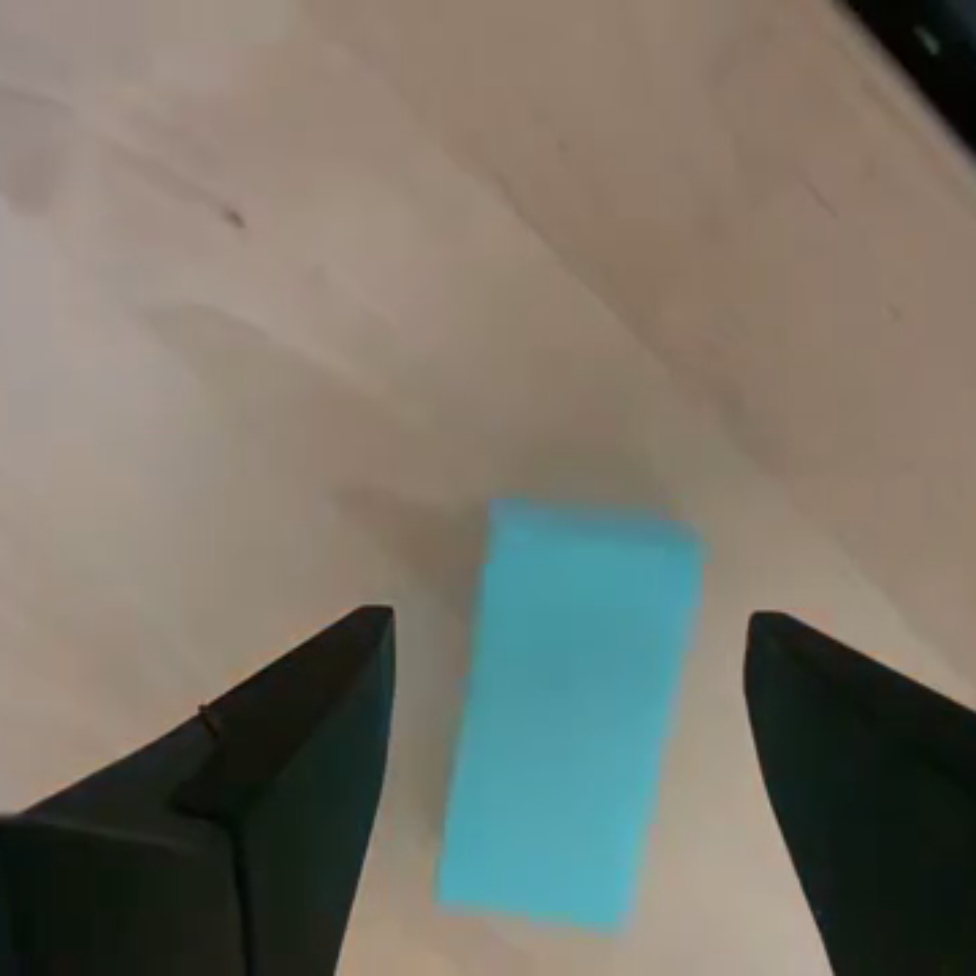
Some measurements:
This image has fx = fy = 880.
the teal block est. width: 1.2 in
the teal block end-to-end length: 2.5 in
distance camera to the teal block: 5.0 in
